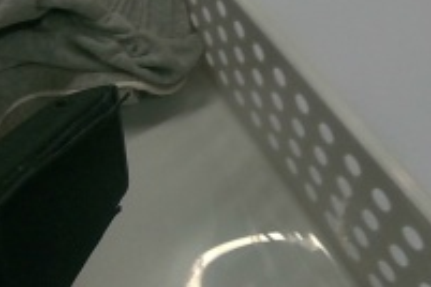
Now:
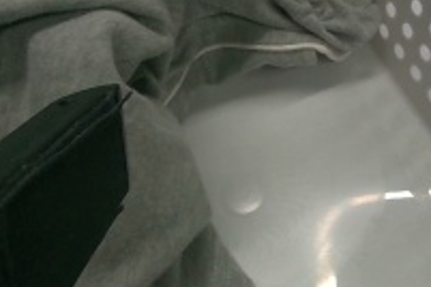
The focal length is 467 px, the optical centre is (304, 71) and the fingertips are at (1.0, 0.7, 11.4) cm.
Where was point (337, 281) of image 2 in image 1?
out of view
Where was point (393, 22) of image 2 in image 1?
[212, 49]
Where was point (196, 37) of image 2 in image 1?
[2, 90]
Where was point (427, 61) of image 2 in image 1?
[242, 85]
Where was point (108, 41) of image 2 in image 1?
out of view
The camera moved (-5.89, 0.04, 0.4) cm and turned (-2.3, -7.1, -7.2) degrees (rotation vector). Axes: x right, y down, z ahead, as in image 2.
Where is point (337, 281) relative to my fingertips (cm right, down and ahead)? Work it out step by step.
Same point in image 1: out of view, so can't triangulate
Depth by eye ≈ 19.5 cm
Right of the camera = (x − centre x) × depth / focal length = (337 − 304) × 19.5 / 467 = 1.4 cm
Down from the camera = (y − centre y) × depth / focal length = (281 − 71) × 19.5 / 467 = 8.8 cm
Offset = (right, down, depth) − fingertips = (1.4, 8.8, 19.5) − (1.0, 0.7, 11.4) = (0.4, 8.1, 8.1) cm
Between the fingers? no
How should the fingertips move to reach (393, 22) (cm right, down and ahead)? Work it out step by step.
Same point in image 1: (212, 49)
Lens distortion: small
With the camera's turn undone = (212, 49) rotated by (2.3, 7.1, 7.2) degrees = (275, 23)
Parallax in x = 275 − 393 = -118 px
Pixels from centre = 275 − 304 = -29 px
Depth = (focal length × move right − pixels from centre × move ahead) / parallax = (467 × (-5.89) − (-29) × 0.4) / (-118) = (-2750.63 − (-11.6)) / (-118) = -2739.03 / (-118) = 23.2 cm
Right of the camera = (x − centre x) × depth / focal length = (393 − 304) × 23.2 / 467 = 4.4 cm
Down from the camera = (y − centre y) × depth / focal length = (22 − 71) × 23.2 / 467 = -2.4 cm
Offset = (right, down, depth) − fingertips = (4.4, -2.4, 23.2) − (1.0, 0.7, 11.4) = (3.4, -3.1, 11.8) cm
Between the fingers? no
